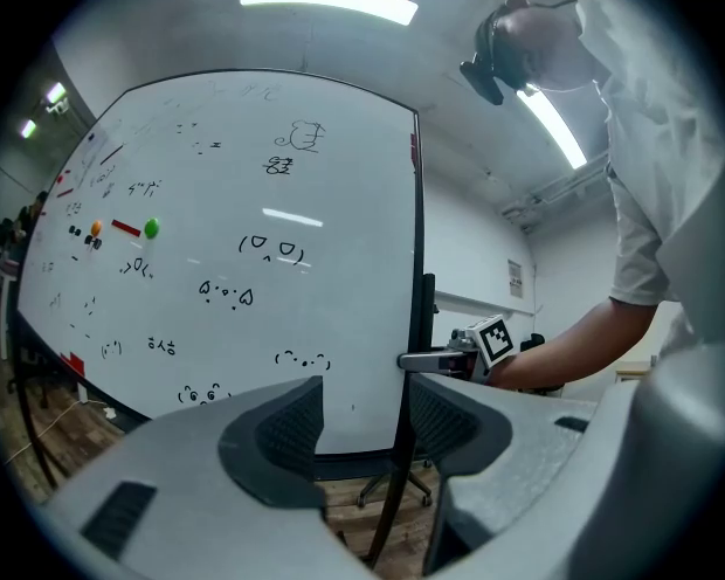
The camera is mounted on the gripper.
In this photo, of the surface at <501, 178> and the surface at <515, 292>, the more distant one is the surface at <515, 292>.
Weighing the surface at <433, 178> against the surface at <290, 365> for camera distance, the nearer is the surface at <290, 365>.
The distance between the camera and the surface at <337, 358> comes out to 17 cm.
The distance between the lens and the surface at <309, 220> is 17 cm.
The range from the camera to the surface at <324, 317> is 17 cm.
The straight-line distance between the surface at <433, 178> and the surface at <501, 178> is 102 cm.
